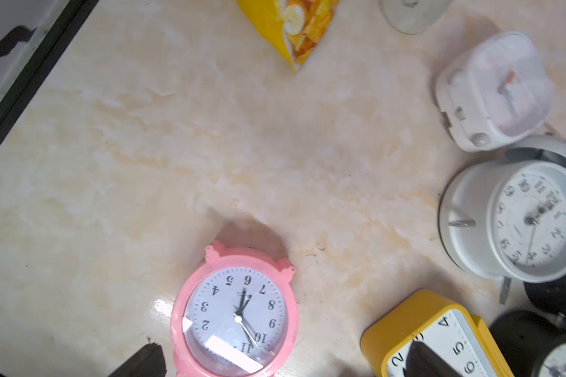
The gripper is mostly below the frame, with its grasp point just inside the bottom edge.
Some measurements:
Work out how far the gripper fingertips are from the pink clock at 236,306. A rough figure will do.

About 5 inches

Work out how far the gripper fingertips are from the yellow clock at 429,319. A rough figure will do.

About 7 inches

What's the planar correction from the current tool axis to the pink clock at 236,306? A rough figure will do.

Left by 1 inch; down by 3 inches

